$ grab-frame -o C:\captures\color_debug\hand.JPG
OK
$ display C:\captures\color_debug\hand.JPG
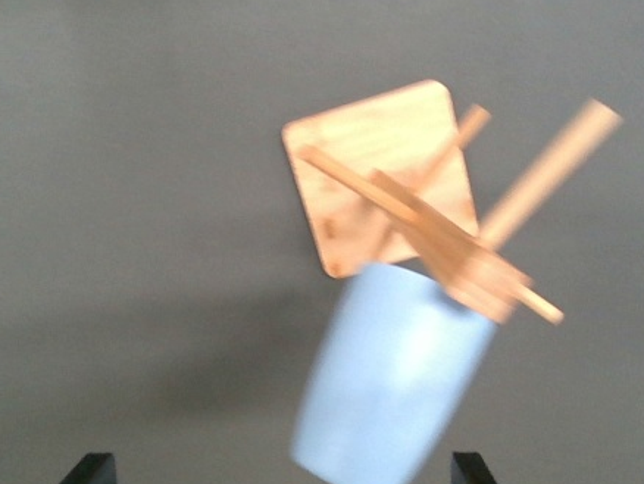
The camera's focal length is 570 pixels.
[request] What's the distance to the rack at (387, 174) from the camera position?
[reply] About 56.5 cm.
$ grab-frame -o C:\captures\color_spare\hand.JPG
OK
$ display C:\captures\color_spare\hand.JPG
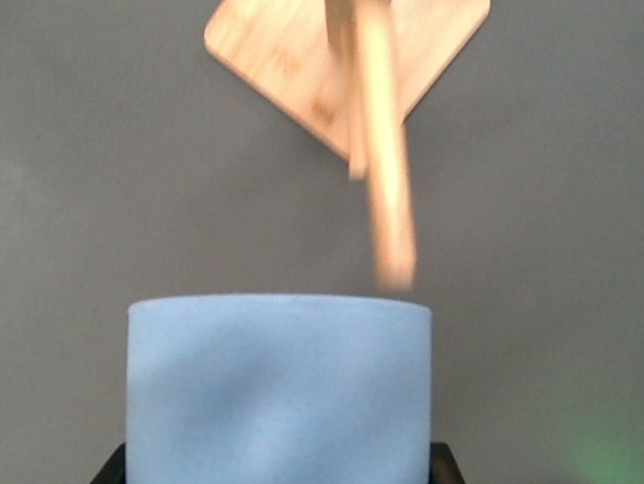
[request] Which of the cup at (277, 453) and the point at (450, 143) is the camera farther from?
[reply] The point at (450, 143).
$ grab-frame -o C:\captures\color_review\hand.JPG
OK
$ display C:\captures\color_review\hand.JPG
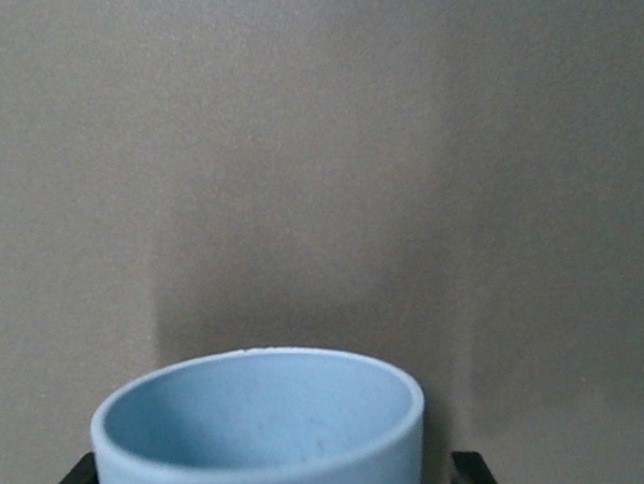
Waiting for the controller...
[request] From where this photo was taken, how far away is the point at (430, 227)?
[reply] About 16.9 cm.
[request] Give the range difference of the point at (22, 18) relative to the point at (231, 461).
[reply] About 2.4 cm.
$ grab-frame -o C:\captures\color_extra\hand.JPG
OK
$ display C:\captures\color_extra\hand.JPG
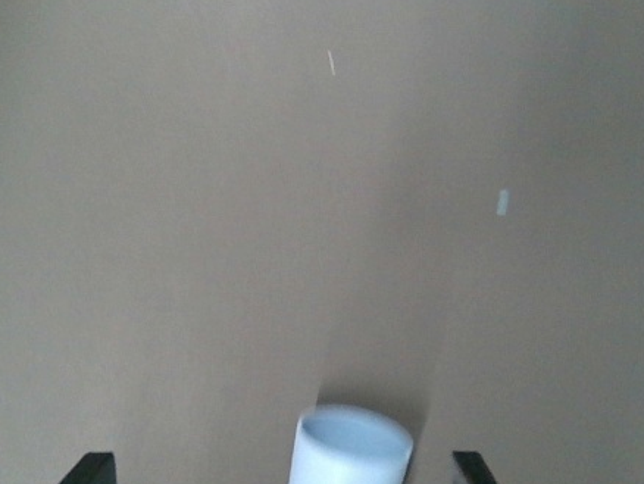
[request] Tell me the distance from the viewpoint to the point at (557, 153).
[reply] About 41.8 cm.
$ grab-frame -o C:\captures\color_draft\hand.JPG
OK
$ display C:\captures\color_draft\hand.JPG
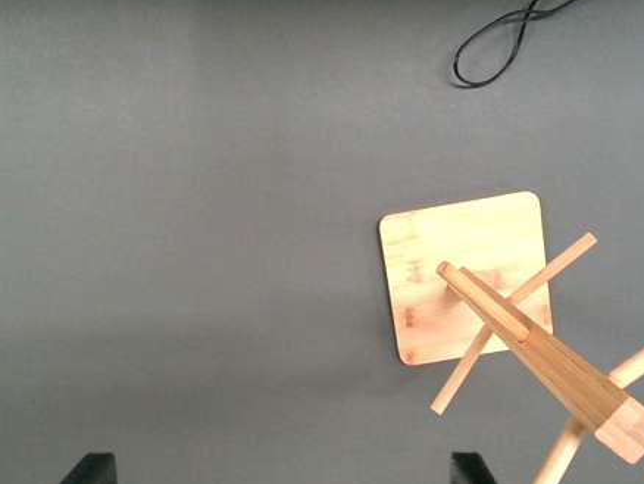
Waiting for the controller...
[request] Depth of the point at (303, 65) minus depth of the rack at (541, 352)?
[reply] About 22.9 cm.
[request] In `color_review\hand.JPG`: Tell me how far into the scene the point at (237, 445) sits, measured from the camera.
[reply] About 15.6 cm.
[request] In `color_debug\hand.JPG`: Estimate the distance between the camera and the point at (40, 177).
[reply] About 55.5 cm.
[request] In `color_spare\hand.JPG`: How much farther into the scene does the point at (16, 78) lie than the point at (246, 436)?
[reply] About 35.9 cm.
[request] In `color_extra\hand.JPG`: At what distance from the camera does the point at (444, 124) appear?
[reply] About 41.9 cm.
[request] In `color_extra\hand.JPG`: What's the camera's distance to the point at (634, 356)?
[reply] About 41.3 cm.
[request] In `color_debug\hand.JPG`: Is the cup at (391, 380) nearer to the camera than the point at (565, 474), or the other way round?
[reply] The cup at (391, 380).
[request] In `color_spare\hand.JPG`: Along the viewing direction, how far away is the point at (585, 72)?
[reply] About 45.5 cm.
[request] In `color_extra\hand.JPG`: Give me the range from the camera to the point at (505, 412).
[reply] About 41.2 cm.
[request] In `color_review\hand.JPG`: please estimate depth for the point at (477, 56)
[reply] About 16.9 cm.
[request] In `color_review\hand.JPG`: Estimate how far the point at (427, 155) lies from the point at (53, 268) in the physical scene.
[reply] About 12.1 cm.
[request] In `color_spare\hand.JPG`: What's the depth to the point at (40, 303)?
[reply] About 50.8 cm.
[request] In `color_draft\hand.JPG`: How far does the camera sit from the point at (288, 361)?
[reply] About 60.4 cm.
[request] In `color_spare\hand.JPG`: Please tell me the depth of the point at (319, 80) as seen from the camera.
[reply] About 44.9 cm.
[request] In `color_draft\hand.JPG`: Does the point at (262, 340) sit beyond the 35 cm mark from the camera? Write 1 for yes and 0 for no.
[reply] 1
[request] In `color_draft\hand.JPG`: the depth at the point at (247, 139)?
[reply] About 57.4 cm.
